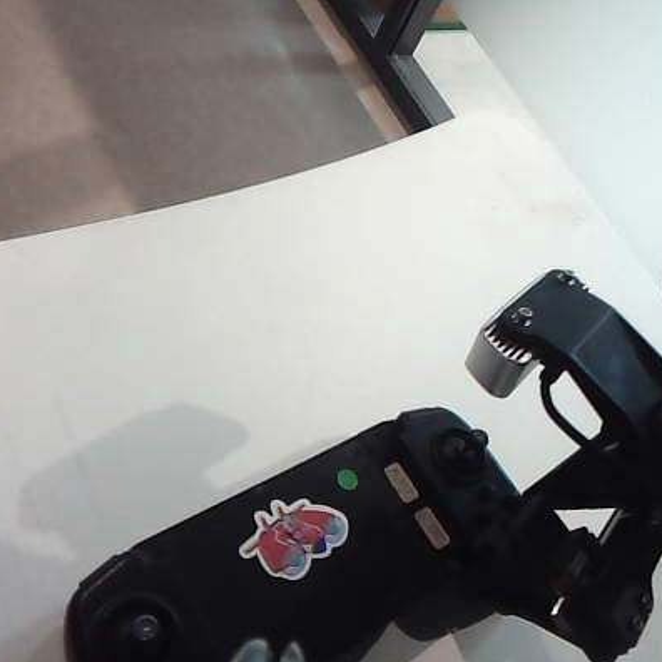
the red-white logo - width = 1.5 inches
